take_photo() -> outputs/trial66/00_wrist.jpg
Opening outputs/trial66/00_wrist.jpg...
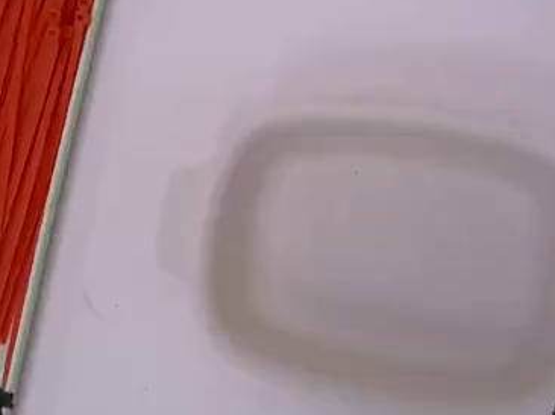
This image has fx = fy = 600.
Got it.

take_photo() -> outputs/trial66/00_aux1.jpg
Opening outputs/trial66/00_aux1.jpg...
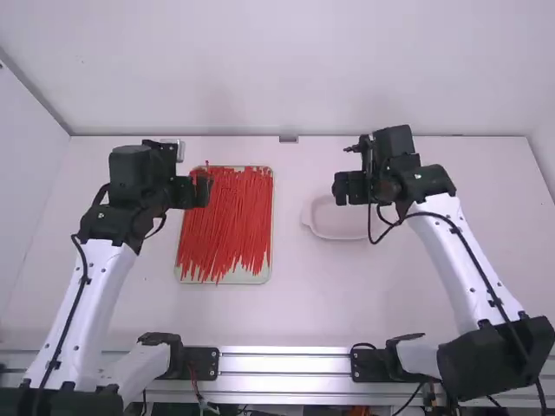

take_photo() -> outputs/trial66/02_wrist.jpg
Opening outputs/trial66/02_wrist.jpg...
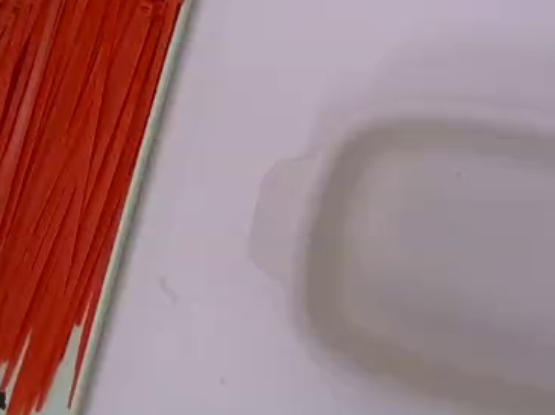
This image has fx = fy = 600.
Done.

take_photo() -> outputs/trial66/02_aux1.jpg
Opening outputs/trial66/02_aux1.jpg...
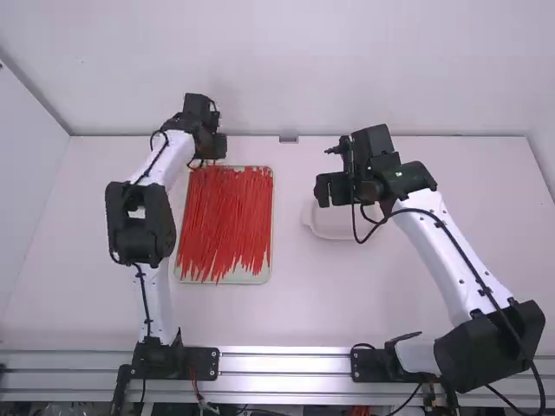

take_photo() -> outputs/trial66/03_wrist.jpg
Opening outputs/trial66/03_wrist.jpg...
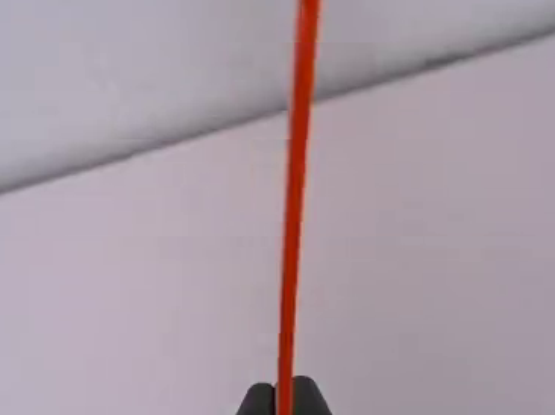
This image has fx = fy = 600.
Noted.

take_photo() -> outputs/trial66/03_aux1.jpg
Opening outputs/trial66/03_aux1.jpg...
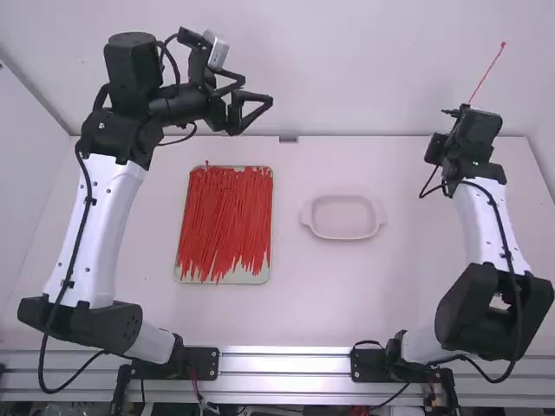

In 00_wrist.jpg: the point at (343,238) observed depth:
34 centimetres
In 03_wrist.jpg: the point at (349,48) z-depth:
43 centimetres
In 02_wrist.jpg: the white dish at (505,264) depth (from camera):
31 centimetres
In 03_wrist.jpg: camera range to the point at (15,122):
39 centimetres
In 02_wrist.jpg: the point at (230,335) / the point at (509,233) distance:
16 centimetres
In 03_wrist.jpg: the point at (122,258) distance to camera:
39 centimetres
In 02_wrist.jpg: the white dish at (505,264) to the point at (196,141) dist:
19 centimetres
